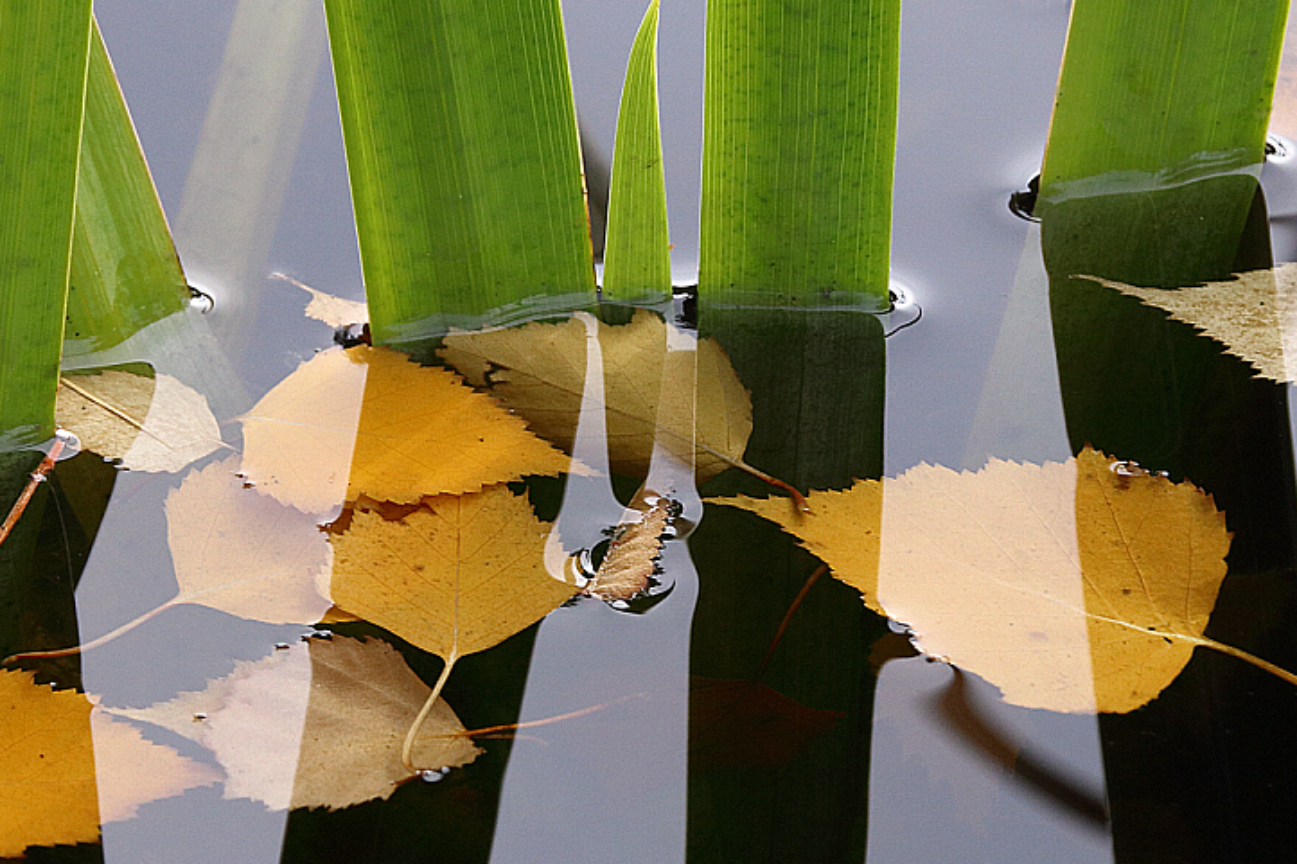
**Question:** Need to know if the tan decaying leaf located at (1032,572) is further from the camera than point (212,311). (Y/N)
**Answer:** N

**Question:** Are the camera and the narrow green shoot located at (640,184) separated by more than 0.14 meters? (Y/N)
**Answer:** Y

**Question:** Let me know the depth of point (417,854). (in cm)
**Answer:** 15.1 centimeters

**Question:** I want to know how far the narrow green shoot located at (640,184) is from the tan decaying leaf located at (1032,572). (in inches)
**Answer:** 2.2 inches

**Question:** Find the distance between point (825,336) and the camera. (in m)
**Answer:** 0.193 meters

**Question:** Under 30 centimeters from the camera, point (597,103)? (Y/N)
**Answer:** Y

